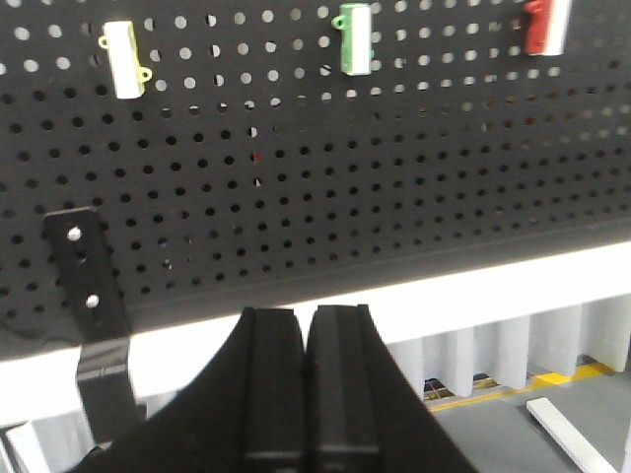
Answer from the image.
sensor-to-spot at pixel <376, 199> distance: 34.4 cm
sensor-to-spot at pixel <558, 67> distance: 33.9 cm
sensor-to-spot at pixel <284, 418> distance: 7.4 cm
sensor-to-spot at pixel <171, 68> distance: 27.4 cm
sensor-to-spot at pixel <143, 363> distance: 32.9 cm
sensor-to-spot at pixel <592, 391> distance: 138.6 cm
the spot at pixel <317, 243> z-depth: 34.4 cm
